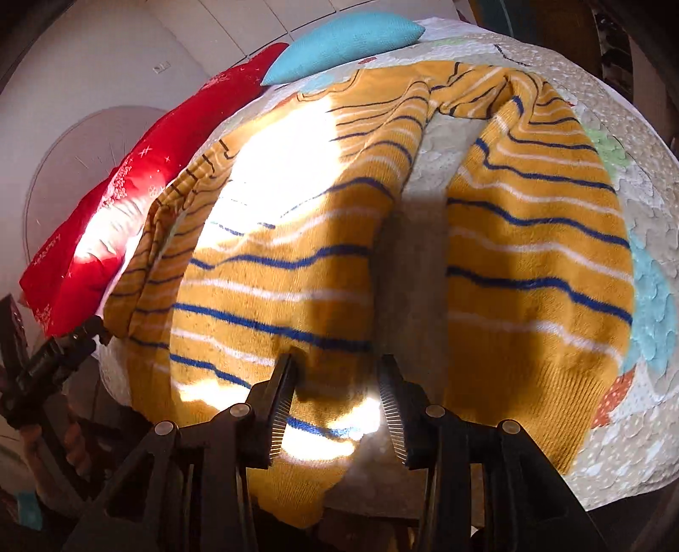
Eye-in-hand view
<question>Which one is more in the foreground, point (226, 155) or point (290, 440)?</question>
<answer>point (290, 440)</answer>
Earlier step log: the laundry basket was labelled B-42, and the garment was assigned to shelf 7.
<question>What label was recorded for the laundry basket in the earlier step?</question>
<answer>The laundry basket was recorded with the label B-42.</answer>
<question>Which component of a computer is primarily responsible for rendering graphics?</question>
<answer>The graphics processing unit (GPU).</answer>
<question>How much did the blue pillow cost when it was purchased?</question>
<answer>The photo does not show what the blue pillow cost, so this cannot be determined.</answer>
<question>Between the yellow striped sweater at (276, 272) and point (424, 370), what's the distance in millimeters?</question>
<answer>97 mm</answer>
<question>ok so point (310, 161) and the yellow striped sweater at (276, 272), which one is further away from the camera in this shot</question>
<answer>point (310, 161)</answer>
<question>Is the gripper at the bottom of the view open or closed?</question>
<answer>The gripper is open, as there is a clear gap between its two jaws.</answer>
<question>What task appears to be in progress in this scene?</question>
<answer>The task appears to be handling a garment laid out on a bed, possibly in order to fold it.</answer>
